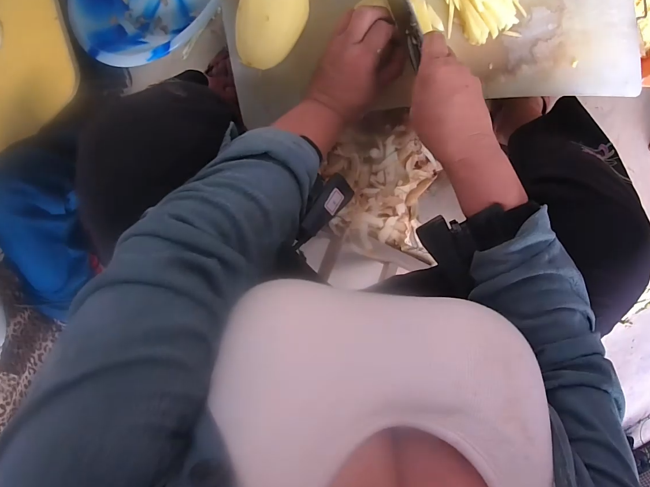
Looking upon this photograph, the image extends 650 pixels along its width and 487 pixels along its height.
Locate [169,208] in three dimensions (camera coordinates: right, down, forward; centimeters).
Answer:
(-9.7, -2.1, 20.6)

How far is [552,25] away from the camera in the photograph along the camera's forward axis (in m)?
0.311

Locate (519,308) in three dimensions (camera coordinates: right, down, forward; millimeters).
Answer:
(155, 53, 251)

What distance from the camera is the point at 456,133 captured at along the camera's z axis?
26.0cm

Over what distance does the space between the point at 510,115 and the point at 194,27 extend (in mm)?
588

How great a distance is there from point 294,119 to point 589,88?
382mm

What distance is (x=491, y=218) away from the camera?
10.34 inches

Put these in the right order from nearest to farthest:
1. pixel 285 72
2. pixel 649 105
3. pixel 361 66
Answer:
pixel 361 66
pixel 285 72
pixel 649 105

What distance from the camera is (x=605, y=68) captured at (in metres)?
0.316

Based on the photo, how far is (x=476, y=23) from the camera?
1.035 ft

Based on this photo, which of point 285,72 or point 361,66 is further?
point 285,72

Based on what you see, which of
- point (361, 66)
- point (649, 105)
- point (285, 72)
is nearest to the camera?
point (361, 66)

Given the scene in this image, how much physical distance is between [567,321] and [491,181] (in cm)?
13.0

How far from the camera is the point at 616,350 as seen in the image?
915 millimetres

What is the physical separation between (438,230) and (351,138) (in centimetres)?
33.5

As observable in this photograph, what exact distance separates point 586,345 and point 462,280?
0.416ft

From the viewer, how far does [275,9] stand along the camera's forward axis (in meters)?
0.291

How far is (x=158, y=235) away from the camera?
193 mm

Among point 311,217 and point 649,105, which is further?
point 649,105

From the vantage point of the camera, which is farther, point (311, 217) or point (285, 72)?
point (285, 72)

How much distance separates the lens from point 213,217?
21.9cm

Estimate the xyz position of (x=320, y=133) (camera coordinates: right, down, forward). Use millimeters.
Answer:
(-6, -103, 320)

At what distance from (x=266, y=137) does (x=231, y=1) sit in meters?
0.208
